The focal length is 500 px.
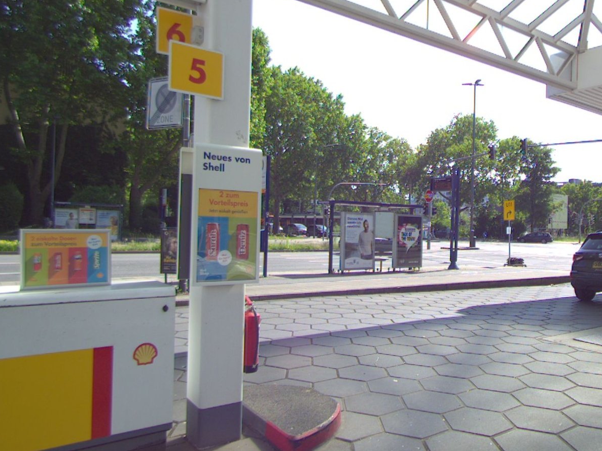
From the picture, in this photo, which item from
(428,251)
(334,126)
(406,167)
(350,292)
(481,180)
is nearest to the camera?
(350,292)

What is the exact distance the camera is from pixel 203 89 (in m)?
3.28

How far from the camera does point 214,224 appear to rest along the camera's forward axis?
3293mm

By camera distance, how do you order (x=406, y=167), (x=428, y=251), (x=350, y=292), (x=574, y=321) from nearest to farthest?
1. (x=574, y=321)
2. (x=350, y=292)
3. (x=428, y=251)
4. (x=406, y=167)

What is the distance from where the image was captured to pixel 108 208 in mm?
33932

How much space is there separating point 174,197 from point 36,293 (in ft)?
3.11

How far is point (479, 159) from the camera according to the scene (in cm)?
7020

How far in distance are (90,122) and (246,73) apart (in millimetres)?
39199

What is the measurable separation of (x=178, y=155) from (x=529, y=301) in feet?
26.3

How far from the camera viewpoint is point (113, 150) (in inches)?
1812

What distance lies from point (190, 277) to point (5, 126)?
149 ft

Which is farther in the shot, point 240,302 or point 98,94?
point 98,94

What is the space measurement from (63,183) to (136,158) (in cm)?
722

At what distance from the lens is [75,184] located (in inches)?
1679

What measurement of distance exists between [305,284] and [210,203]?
29.3 feet

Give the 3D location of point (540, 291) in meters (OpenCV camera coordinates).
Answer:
(5.66, 1.51, 11.11)

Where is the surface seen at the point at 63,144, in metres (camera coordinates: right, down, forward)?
(-19.14, -6.44, 44.42)

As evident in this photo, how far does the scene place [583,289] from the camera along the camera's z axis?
10256mm

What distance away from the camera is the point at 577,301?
9.39m

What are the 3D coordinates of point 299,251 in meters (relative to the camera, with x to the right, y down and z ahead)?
(0.00, 1.30, 26.27)

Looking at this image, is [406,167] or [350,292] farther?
[406,167]

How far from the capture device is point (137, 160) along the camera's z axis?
40969mm

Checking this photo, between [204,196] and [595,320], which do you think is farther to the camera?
[595,320]
